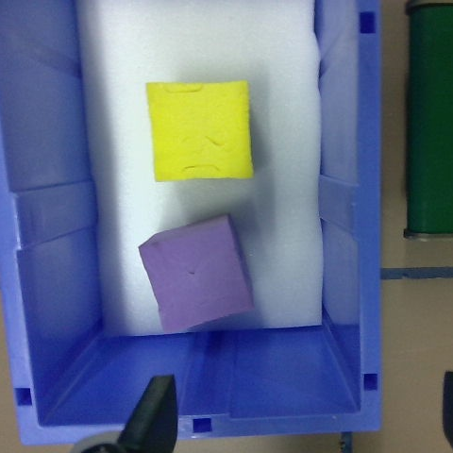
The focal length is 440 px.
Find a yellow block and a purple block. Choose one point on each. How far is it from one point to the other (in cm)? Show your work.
Yellow block: at (201, 129), depth ≈ 25.9 cm
Purple block: at (197, 273), depth ≈ 27.2 cm
Offset in the image plane ≈ 8.7 cm
Depth offset = 27.2 - 25.9 = 1.3 cm
Straight-line distance = √(offset in the image plane² + depth offset²) = √(8.7² + 1.3²) = 8.8 cm
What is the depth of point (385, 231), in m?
0.367
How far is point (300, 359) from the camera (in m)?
0.303
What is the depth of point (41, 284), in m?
0.245
